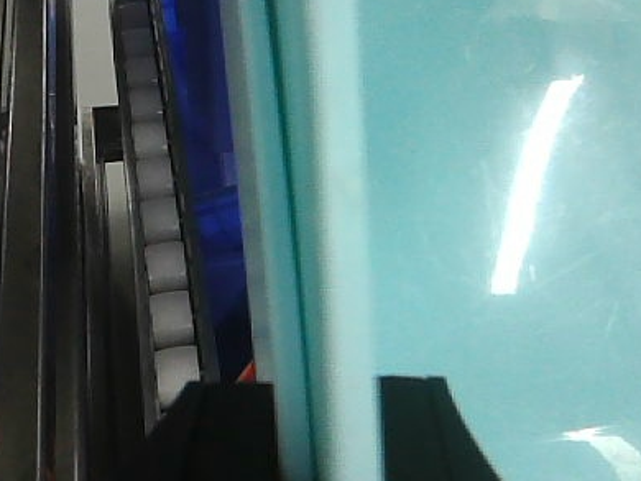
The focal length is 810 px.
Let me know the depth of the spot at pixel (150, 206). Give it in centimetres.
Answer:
49.1 centimetres
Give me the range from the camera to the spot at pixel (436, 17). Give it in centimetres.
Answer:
18.5 centimetres
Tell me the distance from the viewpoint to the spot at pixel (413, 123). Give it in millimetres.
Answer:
187 millimetres
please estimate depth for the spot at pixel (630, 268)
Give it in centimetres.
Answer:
19.6 centimetres
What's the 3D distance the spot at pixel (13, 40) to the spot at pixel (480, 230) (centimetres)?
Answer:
44.4 centimetres
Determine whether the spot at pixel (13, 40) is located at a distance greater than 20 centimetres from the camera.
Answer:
yes
